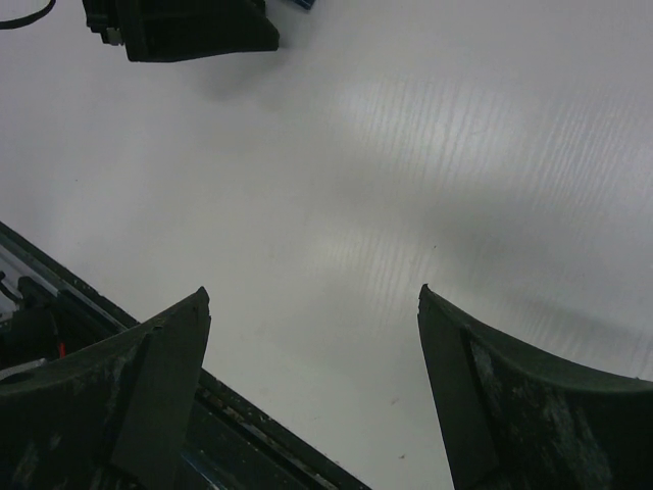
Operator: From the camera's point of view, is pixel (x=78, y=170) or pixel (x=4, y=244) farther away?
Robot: Pixel (x=4, y=244)
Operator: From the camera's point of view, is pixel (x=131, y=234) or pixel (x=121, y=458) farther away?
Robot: Pixel (x=131, y=234)
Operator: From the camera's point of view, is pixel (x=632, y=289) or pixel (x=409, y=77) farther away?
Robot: Pixel (x=409, y=77)
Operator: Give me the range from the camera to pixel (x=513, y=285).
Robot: 20.8 cm
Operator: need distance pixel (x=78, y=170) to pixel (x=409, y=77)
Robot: 38.5 cm
